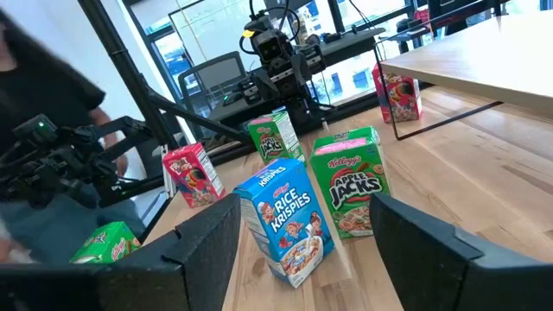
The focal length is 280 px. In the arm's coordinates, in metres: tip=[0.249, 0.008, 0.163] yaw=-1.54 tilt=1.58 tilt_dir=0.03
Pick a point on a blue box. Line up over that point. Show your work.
Blue box: pixel (282, 216)
Spot straight below the gripper: below the picture
Offset right in the picture ≈ -0.043 m
Offset up in the picture ≈ 0.152 m
Picture right, in the arm's axes = (cos(yaw), sin(yaw)) = (cos(-1.54), sin(-1.54)) = (0.031, -1.000)
Picture up, in the arm's axes = (-sin(yaw), cos(yaw)) = (1.000, 0.031)
Move = offset right * picture right + offset up * picture up = -0.043 * (0.031, -1.000) + 0.152 * (1.000, 0.031) = (0.151, 0.048) m
Target = tip + move = (0.249, 0.008) + (0.151, 0.048) = (0.400, 0.056) m
Length of the move = sqrt(0.151^2 + 0.048^2) = 0.158 m
Lined up before the move (within 0.02 m)? 0.158 >= 0.02, so no
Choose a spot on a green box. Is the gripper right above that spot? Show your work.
Green box: pixel (346, 158)
Spot straight below the gripper: below the picture
Offset right in the picture ≈ 0.037 m
Offset up in the picture ≈ 0.177 m
Picture right, in the arm's axes = (cos(yaw), sin(yaw)) = (cos(-1.54), sin(-1.54)) = (0.031, -1.000)
Picture up, in the arm's axes = (-sin(yaw), cos(yaw)) = (1.000, 0.031)
Move = offset right * picture right + offset up * picture up = 0.037 * (0.031, -1.000) + 0.177 * (1.000, 0.031) = (0.178, -0.032) m
Target = tip + move = (0.249, 0.008) + (0.178, -0.032) = (0.427, -0.024) m
Length of the move = sqrt(0.178^2 + (-0.032)^2) = 0.181 m
Lined up (within 0.02 m)? 0.181 >= 0.02, so no
